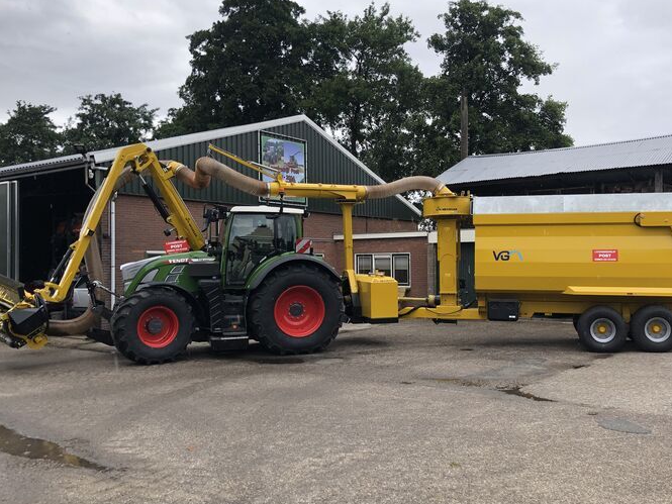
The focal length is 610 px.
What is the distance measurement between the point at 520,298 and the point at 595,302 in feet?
4.57

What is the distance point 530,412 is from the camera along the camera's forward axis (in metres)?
6.62

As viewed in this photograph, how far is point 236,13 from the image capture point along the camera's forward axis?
43.4 metres

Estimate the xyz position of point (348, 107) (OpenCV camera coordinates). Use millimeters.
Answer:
(816, -9559, 40328)

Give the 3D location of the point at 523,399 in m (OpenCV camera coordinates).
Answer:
(2.29, 1.80, 7.29)

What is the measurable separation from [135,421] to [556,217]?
8.39 metres

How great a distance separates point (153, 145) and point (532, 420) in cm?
1421

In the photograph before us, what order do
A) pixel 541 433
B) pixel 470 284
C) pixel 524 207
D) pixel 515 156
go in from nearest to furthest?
pixel 541 433 → pixel 524 207 → pixel 470 284 → pixel 515 156

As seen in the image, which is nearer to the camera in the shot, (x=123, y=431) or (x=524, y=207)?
(x=123, y=431)

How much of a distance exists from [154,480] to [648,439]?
441cm

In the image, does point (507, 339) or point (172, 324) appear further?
point (507, 339)

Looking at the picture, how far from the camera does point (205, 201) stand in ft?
61.1

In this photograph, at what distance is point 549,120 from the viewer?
119ft

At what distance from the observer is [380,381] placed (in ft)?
28.4

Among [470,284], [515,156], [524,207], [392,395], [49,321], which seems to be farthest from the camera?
[515,156]

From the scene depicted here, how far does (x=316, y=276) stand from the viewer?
437 inches

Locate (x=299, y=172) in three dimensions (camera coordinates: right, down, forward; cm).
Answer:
(-132, -290, 2216)

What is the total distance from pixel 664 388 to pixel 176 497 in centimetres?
646

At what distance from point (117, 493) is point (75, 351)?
28.7ft

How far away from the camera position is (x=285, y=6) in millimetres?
43759

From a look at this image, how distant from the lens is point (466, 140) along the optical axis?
28392mm

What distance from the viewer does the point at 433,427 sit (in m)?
6.06

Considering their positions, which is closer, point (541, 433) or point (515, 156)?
point (541, 433)
